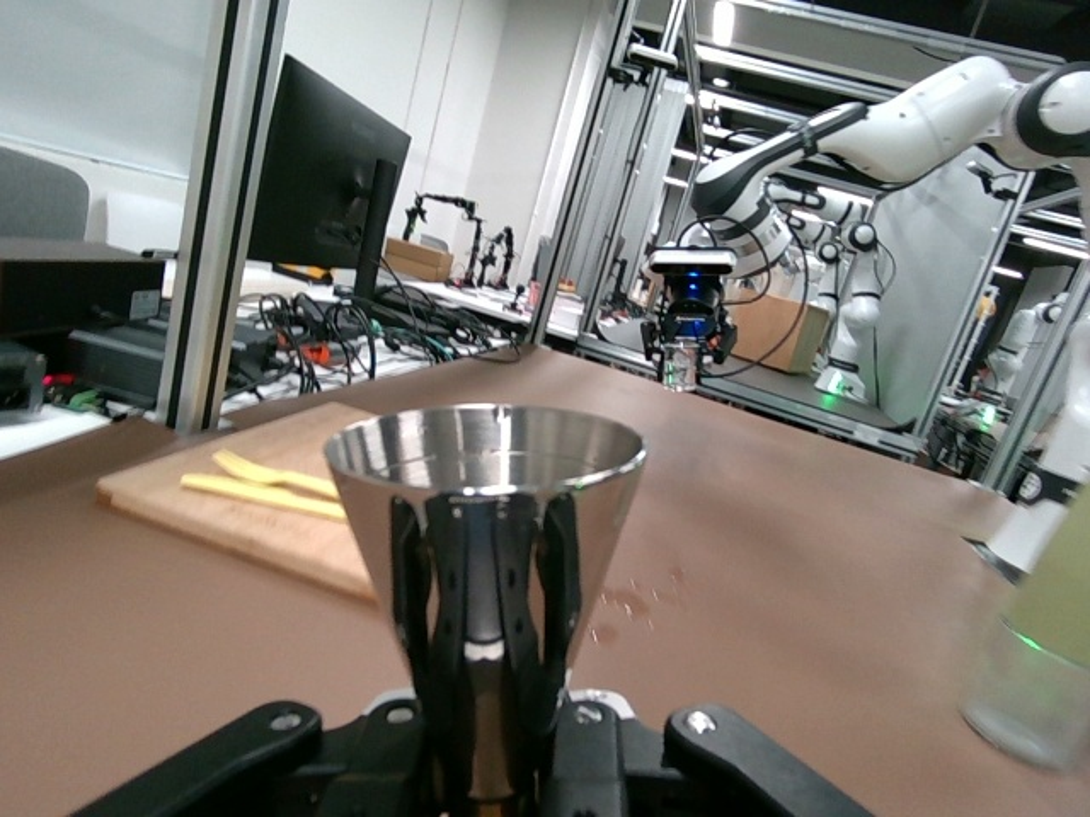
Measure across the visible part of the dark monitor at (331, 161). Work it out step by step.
Actual size ≈ 31.3 cm
Edges: (307, 265), (348, 94)
Size in the image = √((348 - 307)² + (265 - 94)²) = 176 px
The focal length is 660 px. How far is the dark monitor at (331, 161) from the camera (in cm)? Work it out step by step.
Distance = focal length × actual size / size in the image = 660 × 31.3 / 176 = 117.4 cm
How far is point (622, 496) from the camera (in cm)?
9.1
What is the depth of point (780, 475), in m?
1.104
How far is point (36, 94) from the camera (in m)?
2.154
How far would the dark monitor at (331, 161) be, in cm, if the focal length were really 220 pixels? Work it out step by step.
Distance = focal length × actual size / size in the image = 220 × 31.3 / 176 = 39.1 cm
